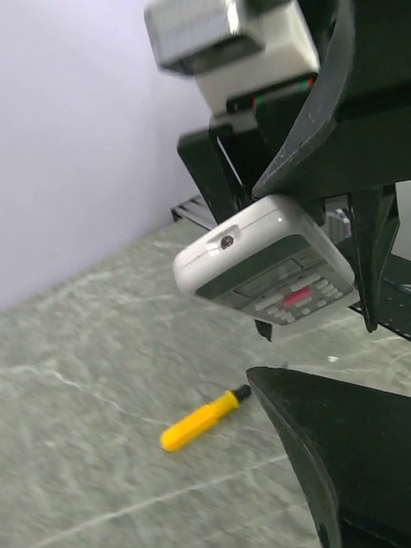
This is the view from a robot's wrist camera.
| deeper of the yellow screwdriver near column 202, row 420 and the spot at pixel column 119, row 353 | The spot at pixel column 119, row 353 |
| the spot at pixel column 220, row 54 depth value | 16.5 cm |
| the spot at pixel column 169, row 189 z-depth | 74.5 cm |
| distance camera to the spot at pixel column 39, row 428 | 41.3 cm |
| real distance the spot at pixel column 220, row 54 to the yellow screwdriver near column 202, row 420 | 30.6 cm |
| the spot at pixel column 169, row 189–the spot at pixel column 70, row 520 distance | 56.6 cm |
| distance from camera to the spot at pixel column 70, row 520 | 32.7 cm |
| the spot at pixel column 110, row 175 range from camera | 66.7 cm |
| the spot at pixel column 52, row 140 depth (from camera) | 59.3 cm |
